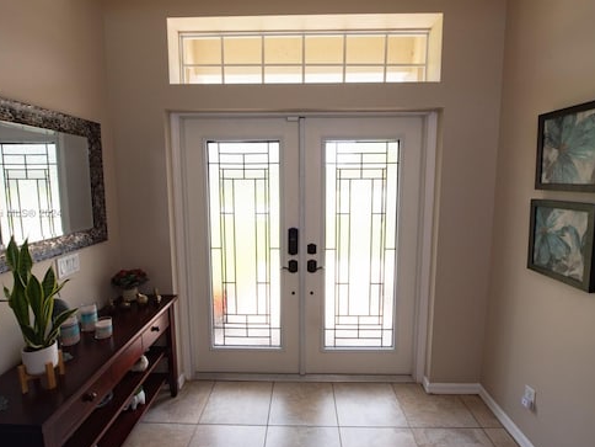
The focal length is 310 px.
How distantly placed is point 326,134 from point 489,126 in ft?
3.71

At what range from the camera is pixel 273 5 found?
2.07m

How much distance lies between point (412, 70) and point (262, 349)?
2.48 meters

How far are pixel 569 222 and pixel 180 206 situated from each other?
7.89ft

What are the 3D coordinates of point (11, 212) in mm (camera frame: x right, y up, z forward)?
(-1324, 53, 1452)

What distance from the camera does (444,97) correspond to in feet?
7.01

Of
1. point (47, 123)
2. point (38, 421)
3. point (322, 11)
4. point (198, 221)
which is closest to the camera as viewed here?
point (38, 421)

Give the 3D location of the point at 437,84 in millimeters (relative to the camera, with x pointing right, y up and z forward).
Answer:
(960, 958, 2124)

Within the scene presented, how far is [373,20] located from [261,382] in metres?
2.84

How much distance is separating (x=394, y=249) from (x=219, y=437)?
5.73 feet

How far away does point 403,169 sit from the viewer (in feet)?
7.69

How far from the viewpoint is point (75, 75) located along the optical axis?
189 centimetres

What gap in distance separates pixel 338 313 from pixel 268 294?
1.92 ft

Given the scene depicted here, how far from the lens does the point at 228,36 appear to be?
2280 millimetres

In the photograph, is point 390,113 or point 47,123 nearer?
point 47,123

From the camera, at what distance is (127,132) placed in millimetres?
2234

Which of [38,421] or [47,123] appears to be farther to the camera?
[47,123]

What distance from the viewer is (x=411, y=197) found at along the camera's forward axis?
2373mm

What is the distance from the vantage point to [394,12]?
2.07 metres

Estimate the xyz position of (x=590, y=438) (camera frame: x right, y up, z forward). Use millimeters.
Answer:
(1389, -1016, 1517)

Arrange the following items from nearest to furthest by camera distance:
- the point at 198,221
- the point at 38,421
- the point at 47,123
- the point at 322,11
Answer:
the point at 38,421 → the point at 47,123 → the point at 322,11 → the point at 198,221

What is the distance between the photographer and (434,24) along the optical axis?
2.19 meters

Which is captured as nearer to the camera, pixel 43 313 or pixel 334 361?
pixel 43 313
